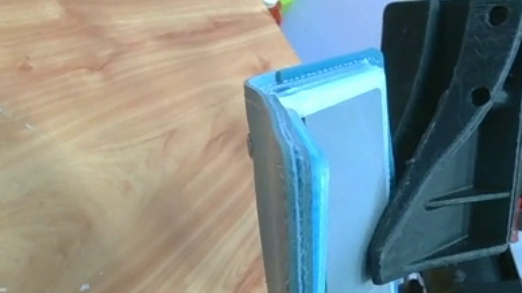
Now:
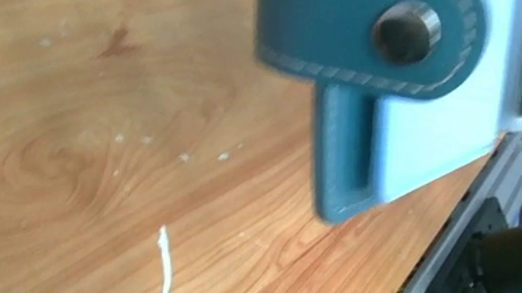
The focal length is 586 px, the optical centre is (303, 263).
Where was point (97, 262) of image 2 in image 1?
out of view
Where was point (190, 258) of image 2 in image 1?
out of view
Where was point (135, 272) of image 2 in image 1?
out of view
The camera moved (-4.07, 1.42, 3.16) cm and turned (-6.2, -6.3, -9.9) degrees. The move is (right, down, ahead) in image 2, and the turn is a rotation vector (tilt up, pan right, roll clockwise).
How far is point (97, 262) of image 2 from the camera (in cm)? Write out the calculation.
Match in image 1: out of view, so can't triangulate
Depth ≈ 22.7 cm
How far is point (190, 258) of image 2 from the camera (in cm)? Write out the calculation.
Match in image 1: out of view, so can't triangulate
Depth ≈ 26.4 cm
